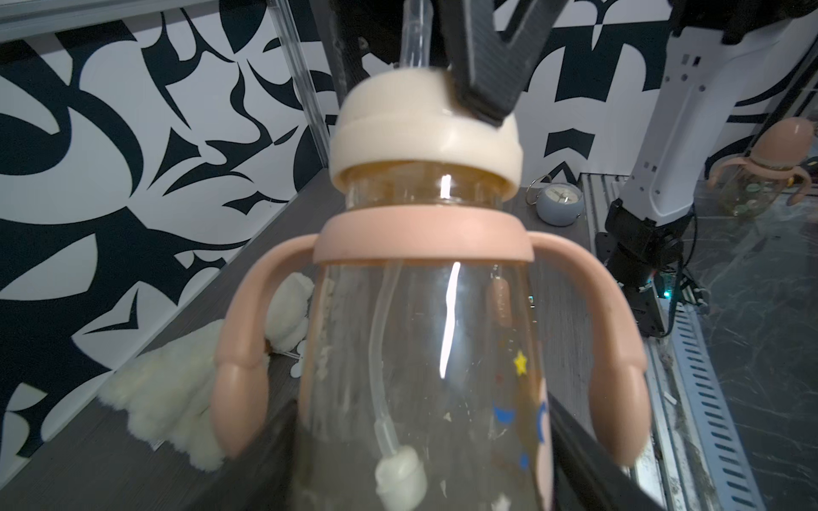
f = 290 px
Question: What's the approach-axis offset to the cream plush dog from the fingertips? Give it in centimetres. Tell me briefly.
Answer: That'd be 14.7 cm.

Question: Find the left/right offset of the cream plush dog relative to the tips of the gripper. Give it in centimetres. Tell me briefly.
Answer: That's 27.4 cm to the left.

